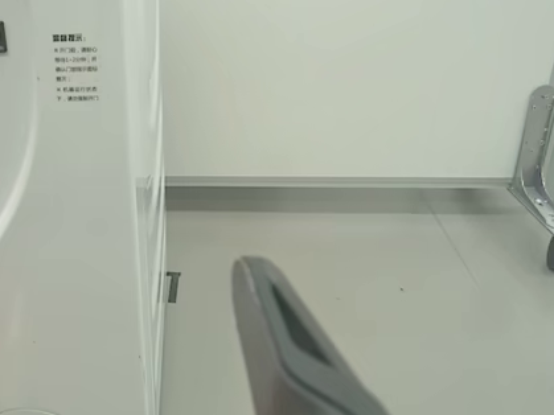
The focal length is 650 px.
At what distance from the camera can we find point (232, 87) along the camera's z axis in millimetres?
1043

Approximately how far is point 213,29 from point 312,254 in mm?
377

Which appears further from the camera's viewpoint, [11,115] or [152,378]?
[152,378]

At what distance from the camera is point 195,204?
1.185 m

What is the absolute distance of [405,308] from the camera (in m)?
0.961

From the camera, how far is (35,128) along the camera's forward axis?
0.412m

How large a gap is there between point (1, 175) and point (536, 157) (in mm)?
908

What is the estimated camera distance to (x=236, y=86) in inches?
41.10

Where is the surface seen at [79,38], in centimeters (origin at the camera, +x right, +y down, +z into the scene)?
(-11.7, -10.4, 38.3)

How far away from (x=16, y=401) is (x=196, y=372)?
305 mm

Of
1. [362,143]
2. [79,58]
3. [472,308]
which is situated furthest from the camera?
[362,143]

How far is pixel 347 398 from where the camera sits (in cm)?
8.1

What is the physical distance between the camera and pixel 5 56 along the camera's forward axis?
15.64 inches

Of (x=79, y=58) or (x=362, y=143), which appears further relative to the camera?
(x=362, y=143)

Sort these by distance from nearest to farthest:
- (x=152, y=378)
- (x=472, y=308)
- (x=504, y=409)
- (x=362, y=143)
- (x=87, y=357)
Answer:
(x=87, y=357) → (x=152, y=378) → (x=504, y=409) → (x=472, y=308) → (x=362, y=143)

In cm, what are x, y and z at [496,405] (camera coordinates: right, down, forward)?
(23.3, 22.0, 81.3)

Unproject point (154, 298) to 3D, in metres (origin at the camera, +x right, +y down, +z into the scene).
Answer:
(-0.111, 0.084, 0.596)

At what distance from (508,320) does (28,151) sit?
728 millimetres

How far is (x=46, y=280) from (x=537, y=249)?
0.863 meters

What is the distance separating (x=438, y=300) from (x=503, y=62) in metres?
0.358

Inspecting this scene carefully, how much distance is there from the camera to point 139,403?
53.4 cm

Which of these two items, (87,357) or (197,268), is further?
(197,268)

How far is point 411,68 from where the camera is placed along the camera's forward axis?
3.453ft
